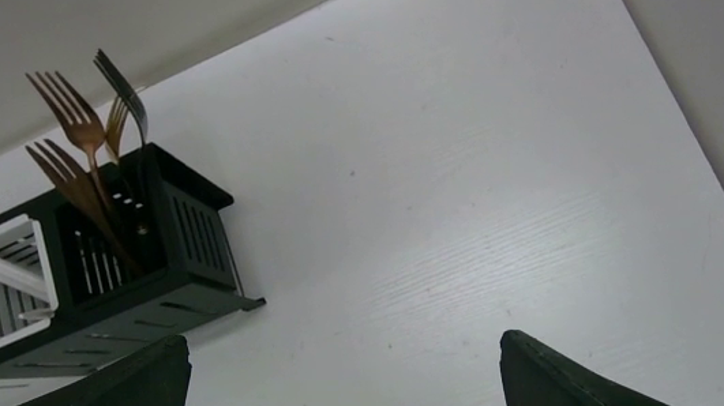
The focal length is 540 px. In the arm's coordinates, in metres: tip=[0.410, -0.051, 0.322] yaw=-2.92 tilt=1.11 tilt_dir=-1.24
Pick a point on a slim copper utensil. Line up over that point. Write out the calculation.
Slim copper utensil: pixel (79, 121)
Going straight down, the gripper lands at: (436, 378)
Error right in the picture ≈ -0.208 m
Error up in the picture ≈ 0.160 m
Picture right, in the arm's axes = (cos(yaw), sin(yaw)) = (cos(-2.92), sin(-2.92)) = (-0.976, -0.220)
Picture up, in the arm's axes = (-sin(yaw), cos(yaw)) = (0.220, -0.976)
Move = error right × picture right + error up × picture up = -0.208 × (-0.976, -0.220) + 0.160 × (0.220, -0.976) = (0.238, -0.110) m
Target = tip + move = (0.410, -0.051) + (0.238, -0.110) = (0.648, -0.161) m
Distance to move = √(0.238² + (-0.110)²) = 0.262 m
Lined up before the move (within 0.02 m)? 0.262 ≥ 0.02, so no
